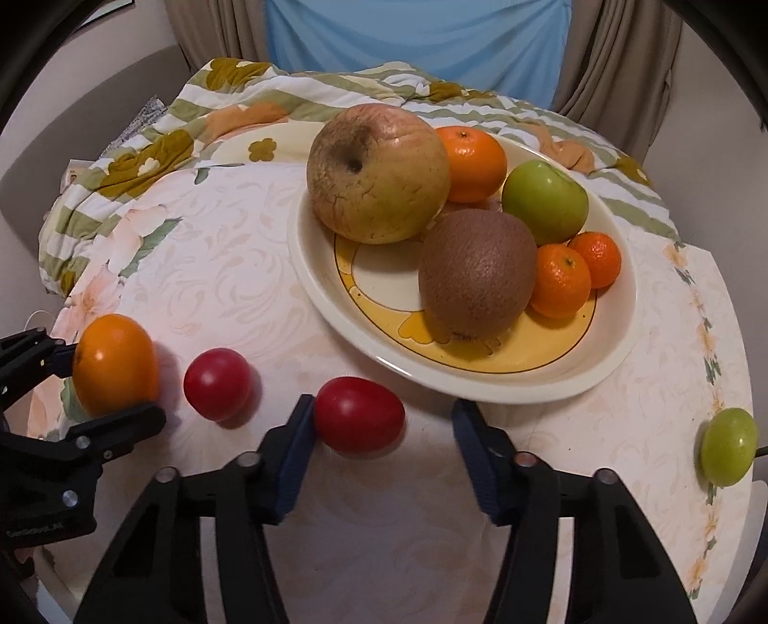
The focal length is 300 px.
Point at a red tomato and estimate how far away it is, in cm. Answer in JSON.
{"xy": [358, 416], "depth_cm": 9.9}
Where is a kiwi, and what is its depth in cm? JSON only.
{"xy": [478, 256], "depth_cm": 10.5}
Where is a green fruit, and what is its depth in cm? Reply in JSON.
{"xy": [542, 196], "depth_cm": 12.6}
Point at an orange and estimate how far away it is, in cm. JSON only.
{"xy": [475, 154], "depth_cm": 14.2}
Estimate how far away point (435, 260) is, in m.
0.11
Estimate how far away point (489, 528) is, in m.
0.10
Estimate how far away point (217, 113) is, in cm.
54.5
